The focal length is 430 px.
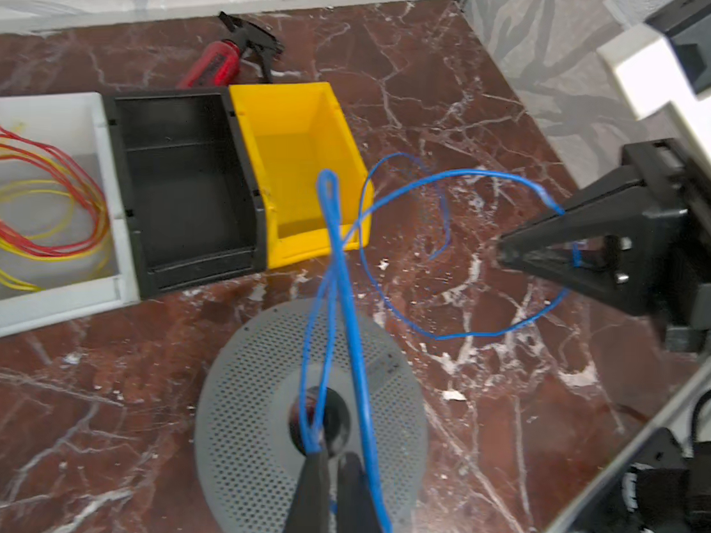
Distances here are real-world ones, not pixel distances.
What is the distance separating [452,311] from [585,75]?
483 mm

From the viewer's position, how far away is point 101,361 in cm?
38.0

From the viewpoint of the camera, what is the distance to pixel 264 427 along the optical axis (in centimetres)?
35.0

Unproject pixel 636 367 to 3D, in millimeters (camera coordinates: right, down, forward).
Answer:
(382, 126, 619)

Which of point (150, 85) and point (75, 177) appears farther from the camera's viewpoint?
point (150, 85)

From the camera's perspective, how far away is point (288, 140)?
53.4 cm

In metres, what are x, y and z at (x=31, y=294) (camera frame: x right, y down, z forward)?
(-0.262, 0.021, 0.337)

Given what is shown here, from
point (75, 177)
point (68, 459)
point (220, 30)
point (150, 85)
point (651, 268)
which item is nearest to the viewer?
point (651, 268)

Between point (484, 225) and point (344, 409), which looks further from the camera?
point (484, 225)

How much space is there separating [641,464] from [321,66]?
624mm

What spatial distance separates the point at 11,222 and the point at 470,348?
494 millimetres

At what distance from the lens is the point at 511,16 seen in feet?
2.59

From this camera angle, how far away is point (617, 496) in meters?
0.52

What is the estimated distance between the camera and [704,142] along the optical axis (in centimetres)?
18.8

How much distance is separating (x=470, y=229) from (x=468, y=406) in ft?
0.72

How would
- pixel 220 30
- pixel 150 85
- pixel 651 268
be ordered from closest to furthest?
pixel 651 268 → pixel 150 85 → pixel 220 30

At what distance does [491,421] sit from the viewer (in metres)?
0.51

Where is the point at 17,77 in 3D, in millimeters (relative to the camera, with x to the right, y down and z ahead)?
(-368, -192, 436)

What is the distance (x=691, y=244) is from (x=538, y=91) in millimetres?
675

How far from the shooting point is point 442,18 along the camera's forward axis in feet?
2.48

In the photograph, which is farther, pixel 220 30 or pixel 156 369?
pixel 220 30

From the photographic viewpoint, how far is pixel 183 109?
0.43 meters

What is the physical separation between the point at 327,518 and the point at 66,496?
371 mm
